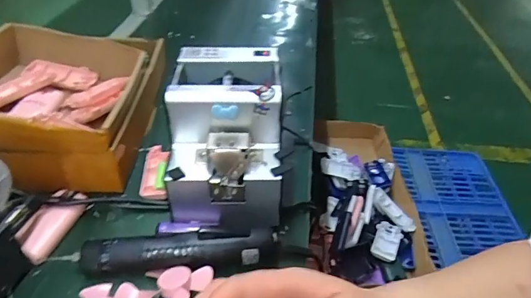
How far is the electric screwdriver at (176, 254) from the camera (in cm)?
41.8
